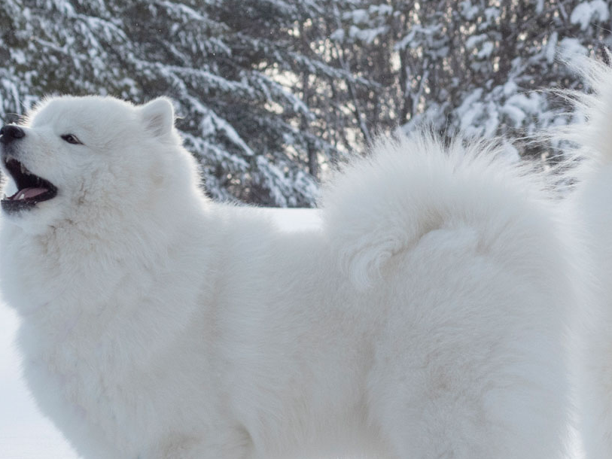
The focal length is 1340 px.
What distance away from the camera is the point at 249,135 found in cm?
2480

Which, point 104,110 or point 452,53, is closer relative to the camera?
point 104,110

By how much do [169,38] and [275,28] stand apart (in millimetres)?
2640

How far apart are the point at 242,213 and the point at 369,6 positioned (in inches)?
781

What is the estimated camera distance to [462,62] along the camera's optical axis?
76.3 feet

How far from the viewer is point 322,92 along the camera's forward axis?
89.1 feet

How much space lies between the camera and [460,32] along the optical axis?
2229 centimetres

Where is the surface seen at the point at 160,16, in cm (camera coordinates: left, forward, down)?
(243, 2315, -362)

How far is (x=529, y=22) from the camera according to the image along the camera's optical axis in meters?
19.8

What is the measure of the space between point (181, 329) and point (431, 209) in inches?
28.5

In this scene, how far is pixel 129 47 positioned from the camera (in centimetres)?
2149

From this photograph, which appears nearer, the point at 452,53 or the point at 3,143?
the point at 3,143

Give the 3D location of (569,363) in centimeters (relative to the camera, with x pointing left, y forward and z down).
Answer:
(-69, 345, 35)

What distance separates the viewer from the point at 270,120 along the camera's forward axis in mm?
24626

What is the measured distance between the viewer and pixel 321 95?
27.2 meters

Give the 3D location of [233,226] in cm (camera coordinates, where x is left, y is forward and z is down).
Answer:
(20, 382, -1)

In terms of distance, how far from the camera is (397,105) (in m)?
26.5

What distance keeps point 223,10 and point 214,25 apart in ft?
8.08

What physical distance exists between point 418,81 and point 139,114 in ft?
68.6

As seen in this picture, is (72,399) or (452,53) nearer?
(72,399)

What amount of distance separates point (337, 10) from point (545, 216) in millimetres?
21733
